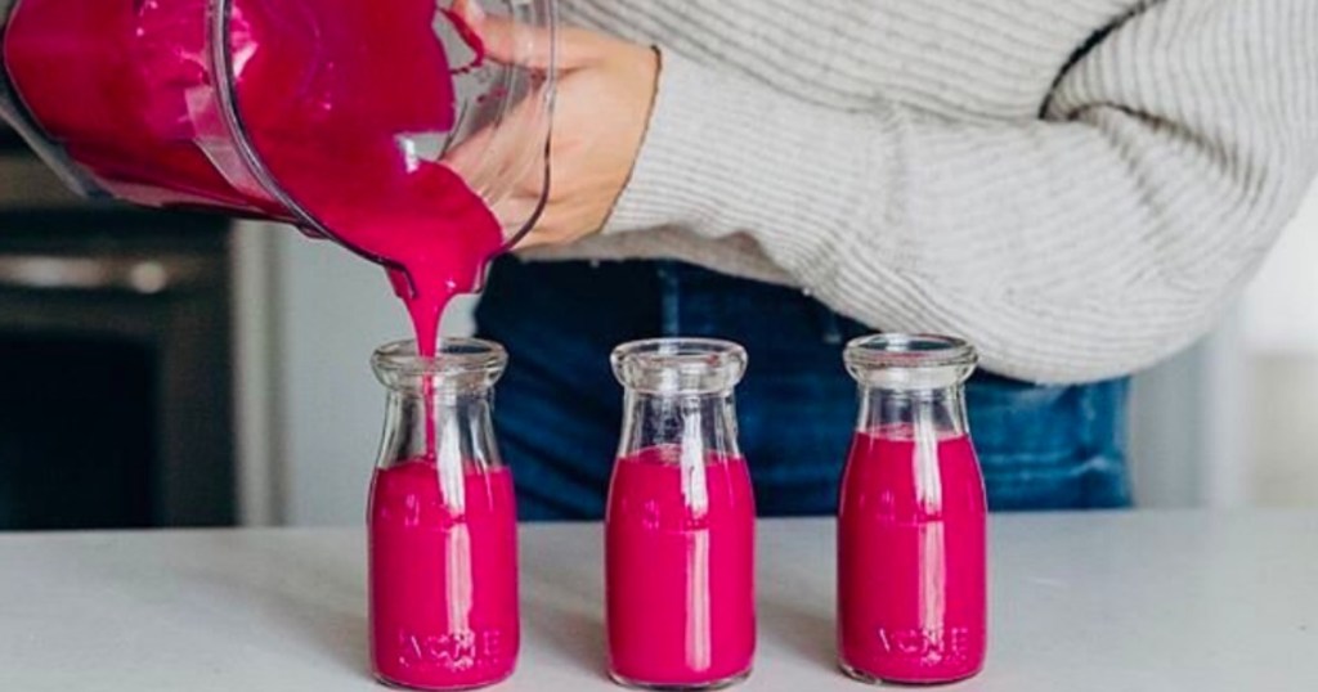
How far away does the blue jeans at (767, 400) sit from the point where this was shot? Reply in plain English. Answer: The depth is 1.75 m.
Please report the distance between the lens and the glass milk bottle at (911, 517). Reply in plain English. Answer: The depth is 1.44 m.
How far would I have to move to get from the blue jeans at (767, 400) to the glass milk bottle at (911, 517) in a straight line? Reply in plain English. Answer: They're about 0.32 m apart.
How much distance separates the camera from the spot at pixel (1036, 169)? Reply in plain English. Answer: 1.62 m from the camera.
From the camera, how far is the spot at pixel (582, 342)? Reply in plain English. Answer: 1.78 m or so.
